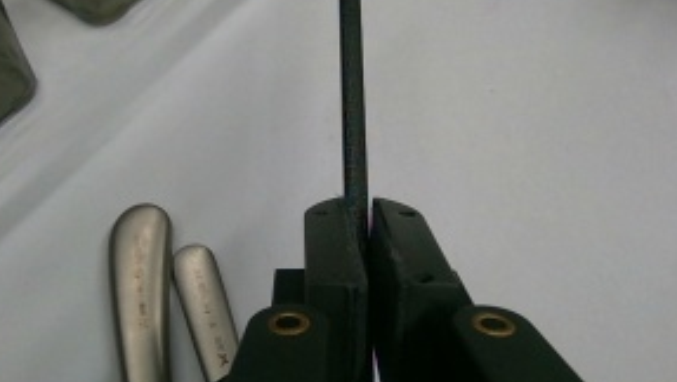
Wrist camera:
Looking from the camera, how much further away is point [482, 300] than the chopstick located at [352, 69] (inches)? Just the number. 2.1
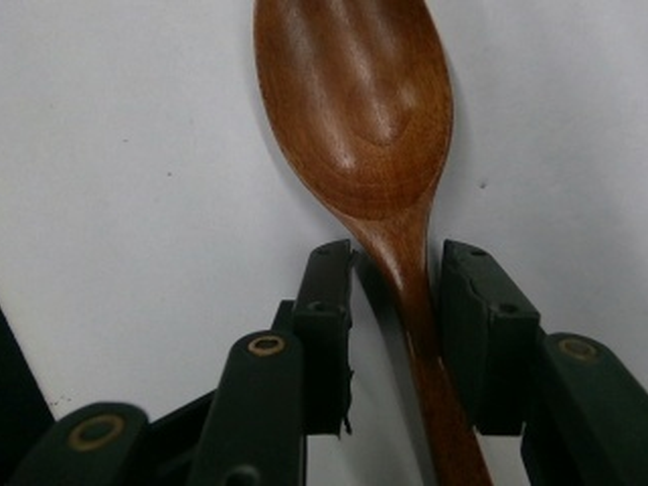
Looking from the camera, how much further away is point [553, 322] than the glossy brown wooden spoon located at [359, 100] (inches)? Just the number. 0.9
